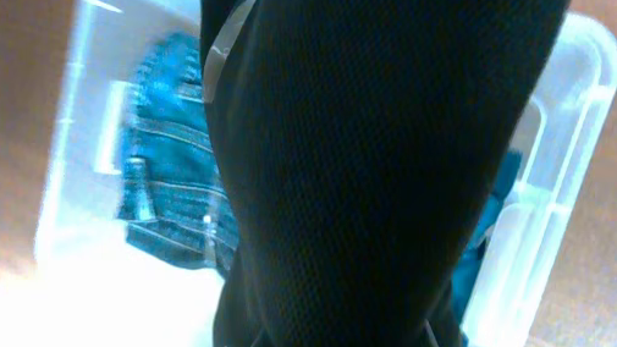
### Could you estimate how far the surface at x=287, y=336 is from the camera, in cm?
I'd estimate 7 centimeters.

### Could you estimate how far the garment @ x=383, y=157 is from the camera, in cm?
I'd estimate 7 centimeters.

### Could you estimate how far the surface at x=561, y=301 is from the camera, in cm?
I'd estimate 30 centimeters.

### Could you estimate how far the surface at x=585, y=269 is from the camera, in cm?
I'd estimate 29 centimeters.

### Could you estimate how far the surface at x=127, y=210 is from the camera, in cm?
I'd estimate 36 centimeters.

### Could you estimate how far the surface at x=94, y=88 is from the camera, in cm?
I'd estimate 36 centimeters.

